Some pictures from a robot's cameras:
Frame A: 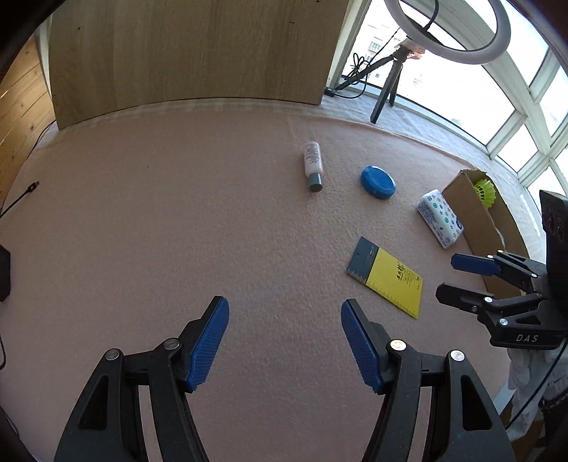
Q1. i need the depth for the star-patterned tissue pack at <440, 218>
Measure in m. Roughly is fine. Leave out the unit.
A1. 0.24

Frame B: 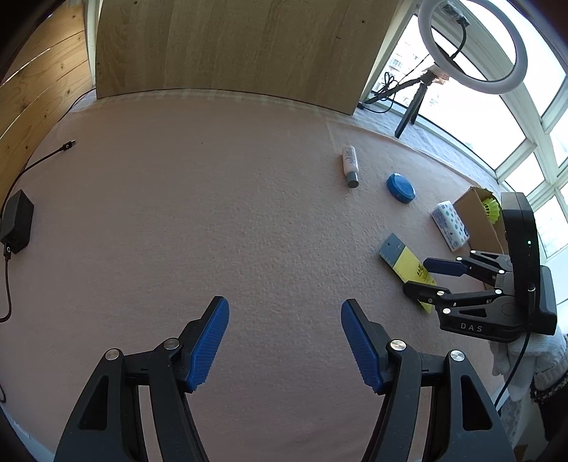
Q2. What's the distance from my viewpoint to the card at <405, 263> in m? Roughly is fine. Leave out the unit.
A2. 0.23

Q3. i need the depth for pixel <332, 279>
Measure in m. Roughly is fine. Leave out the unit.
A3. 0.20

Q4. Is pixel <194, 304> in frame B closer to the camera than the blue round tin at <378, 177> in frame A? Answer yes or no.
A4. Yes.

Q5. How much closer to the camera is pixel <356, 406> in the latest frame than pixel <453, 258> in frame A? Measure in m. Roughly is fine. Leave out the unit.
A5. 0.04

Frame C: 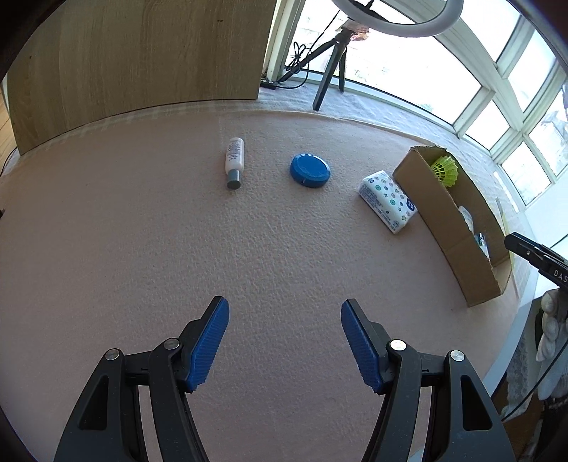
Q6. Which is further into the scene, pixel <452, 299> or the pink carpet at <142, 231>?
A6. pixel <452, 299>

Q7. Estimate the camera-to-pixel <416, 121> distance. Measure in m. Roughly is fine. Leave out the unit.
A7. 0.55

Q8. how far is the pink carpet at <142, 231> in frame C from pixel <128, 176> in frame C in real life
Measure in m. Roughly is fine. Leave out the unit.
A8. 0.09

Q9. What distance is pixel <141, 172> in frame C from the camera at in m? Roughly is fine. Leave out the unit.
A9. 0.21

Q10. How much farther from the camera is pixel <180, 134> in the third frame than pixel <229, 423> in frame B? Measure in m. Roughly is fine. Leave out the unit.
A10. 0.13

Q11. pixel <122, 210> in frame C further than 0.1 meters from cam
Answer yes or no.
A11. Yes.

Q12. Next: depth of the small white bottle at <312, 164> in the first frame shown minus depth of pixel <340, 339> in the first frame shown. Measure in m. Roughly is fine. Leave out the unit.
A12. 0.06

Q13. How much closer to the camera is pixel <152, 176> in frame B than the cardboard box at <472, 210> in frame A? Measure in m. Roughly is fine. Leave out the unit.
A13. 0.05

